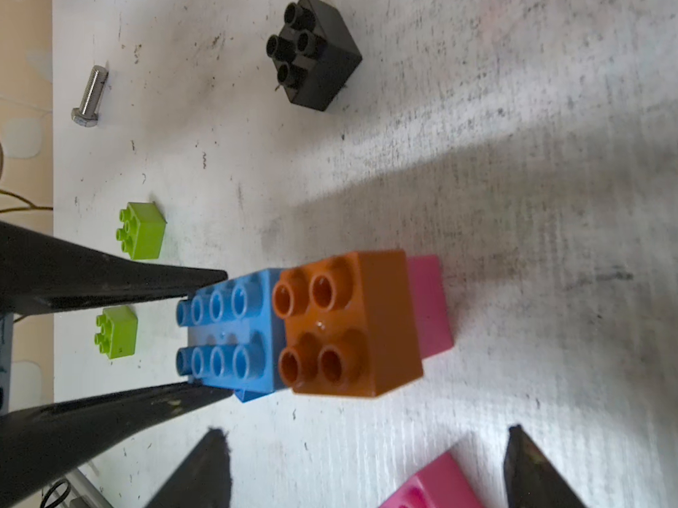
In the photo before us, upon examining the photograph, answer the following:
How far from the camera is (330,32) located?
6.48 inches

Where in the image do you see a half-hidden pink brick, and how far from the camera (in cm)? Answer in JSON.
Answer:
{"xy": [430, 302], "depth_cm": 14.0}

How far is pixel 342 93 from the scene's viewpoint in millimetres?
181

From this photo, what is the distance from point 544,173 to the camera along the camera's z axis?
11.9 cm

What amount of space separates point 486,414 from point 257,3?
226 mm

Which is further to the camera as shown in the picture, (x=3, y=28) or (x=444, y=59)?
(x=3, y=28)

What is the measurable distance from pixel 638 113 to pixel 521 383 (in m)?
0.079

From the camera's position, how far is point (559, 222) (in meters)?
0.116

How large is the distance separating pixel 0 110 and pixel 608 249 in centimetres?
80.1

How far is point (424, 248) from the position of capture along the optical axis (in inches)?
5.96

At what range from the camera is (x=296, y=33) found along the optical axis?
17.5 cm

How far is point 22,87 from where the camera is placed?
647mm

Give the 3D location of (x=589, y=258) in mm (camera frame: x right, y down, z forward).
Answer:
(70, 1, 111)

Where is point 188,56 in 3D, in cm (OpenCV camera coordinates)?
(-10.5, -13.2, 29.2)

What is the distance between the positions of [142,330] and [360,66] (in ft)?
0.932

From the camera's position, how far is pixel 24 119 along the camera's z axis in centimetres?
65.2

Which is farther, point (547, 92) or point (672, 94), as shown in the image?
point (547, 92)
